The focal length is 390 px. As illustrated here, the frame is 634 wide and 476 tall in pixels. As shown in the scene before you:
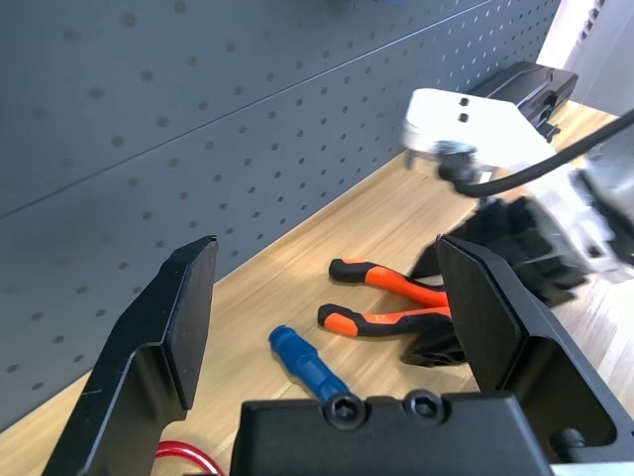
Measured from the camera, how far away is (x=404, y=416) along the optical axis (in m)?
0.06

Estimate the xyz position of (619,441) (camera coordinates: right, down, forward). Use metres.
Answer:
(0.050, 0.033, 0.063)

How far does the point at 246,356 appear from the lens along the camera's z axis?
0.28 meters

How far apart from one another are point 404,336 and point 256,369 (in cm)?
11.3

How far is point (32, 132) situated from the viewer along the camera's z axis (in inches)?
6.63

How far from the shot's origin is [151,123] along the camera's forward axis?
0.677ft

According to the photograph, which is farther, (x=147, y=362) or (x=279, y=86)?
(x=279, y=86)

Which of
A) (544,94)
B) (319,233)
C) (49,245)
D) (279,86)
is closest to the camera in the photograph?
(49,245)

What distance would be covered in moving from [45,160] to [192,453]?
17.8cm

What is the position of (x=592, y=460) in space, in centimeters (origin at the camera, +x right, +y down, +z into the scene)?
(4.4, 3.5, 6.1)

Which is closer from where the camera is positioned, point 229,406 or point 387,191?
point 229,406

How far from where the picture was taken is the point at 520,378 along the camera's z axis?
8.8cm

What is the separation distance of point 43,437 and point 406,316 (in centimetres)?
24.7

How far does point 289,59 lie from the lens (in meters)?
0.26

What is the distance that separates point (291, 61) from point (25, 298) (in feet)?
0.69

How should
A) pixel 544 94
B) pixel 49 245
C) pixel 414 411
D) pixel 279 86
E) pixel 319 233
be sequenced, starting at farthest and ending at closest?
pixel 544 94, pixel 319 233, pixel 279 86, pixel 49 245, pixel 414 411

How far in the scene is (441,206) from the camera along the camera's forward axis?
15.58 inches

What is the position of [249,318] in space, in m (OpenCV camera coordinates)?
(-0.051, 0.061, 0.300)

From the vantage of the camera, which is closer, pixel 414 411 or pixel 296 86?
pixel 414 411

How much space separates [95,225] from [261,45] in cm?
14.2

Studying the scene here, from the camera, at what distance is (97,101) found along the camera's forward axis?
18.1 cm

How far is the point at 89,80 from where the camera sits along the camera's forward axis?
0.574ft

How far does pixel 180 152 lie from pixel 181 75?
0.04 m
